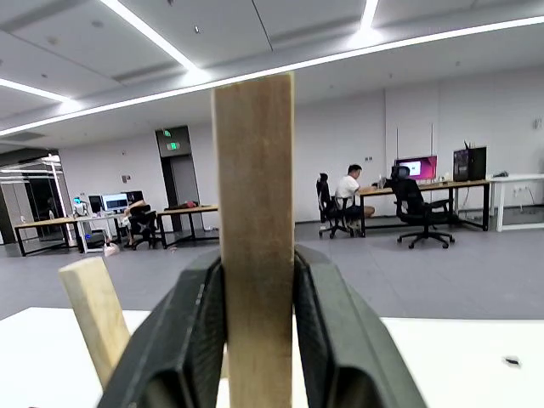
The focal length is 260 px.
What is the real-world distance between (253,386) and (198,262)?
1.86 inches

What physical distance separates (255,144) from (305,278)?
0.141 ft

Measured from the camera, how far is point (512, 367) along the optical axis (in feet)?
1.04

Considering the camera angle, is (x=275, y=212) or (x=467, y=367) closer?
(x=275, y=212)

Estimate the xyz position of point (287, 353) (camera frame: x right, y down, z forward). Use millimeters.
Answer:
(7, 42, 86)

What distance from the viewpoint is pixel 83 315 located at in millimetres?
220

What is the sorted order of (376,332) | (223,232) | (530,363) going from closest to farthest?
(376,332) < (223,232) < (530,363)

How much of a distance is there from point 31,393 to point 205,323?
0.51 metres

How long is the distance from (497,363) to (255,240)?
42.6 cm

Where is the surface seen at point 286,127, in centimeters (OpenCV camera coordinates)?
(0.6, -2.9, 7.6)

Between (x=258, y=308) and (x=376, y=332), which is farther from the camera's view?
(x=258, y=308)

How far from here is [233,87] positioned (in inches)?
2.99

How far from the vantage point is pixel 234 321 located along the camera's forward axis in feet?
0.28

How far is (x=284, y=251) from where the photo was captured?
0.08 m

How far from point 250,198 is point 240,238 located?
13 millimetres

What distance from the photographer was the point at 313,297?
0.07 m

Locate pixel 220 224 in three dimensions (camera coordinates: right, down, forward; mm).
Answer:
(-15, -1, 81)

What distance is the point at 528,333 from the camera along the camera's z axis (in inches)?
14.41

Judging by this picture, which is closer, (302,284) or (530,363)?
(302,284)

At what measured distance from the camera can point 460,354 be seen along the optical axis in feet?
1.15

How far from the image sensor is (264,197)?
79mm

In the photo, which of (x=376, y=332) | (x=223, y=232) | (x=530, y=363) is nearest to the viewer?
(x=376, y=332)
